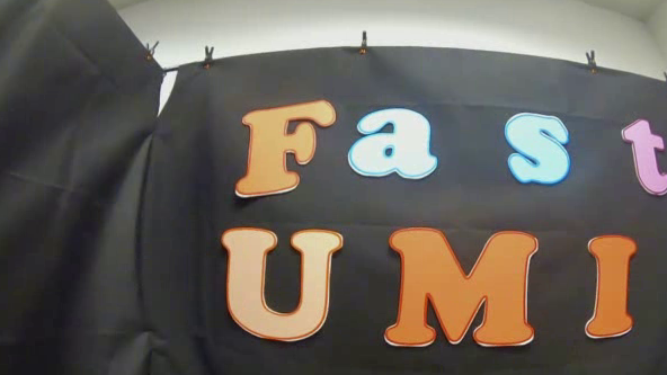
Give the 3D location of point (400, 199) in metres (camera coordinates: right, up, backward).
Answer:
(0.163, -0.033, -0.870)

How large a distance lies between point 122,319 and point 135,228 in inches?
11.66

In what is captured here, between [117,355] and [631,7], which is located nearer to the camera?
[117,355]

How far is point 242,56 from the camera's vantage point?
1221 mm

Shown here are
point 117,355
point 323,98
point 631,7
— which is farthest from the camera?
point 631,7

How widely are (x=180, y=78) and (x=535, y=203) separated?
4.097ft

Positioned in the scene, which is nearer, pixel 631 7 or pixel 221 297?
pixel 221 297

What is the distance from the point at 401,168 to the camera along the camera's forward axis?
90.6cm

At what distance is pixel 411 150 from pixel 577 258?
531 mm

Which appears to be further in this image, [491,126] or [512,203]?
[491,126]

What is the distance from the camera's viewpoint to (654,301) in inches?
24.40

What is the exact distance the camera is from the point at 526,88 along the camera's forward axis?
3.082 ft

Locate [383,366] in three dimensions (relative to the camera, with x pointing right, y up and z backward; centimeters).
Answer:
(10.5, -46.7, -72.7)

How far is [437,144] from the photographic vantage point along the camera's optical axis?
914 millimetres

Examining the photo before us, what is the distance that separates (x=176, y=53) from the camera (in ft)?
4.44

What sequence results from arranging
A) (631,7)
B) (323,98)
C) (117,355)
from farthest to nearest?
(631,7), (323,98), (117,355)

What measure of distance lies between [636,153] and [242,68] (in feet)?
4.30

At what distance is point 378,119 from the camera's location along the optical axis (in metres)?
0.98

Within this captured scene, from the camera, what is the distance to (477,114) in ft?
3.05

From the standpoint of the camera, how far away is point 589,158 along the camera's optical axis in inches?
31.72

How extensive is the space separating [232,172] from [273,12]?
33.77 inches

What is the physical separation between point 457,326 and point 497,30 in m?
1.16

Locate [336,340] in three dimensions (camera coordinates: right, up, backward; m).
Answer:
(-0.002, -0.406, -0.775)
